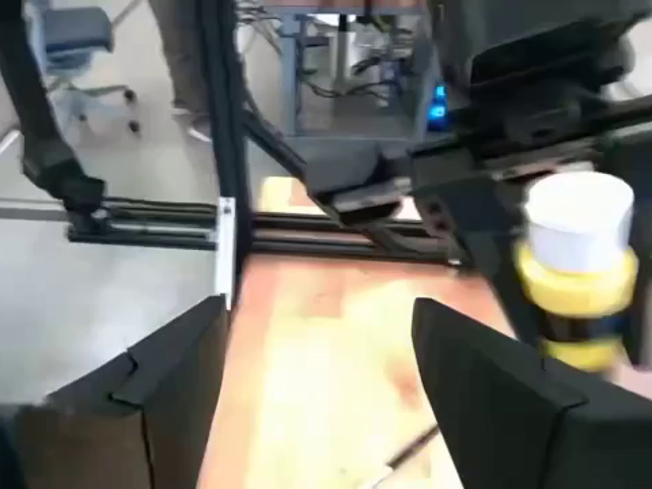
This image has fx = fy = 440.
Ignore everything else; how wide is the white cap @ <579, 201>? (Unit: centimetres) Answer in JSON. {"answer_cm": 3.0}
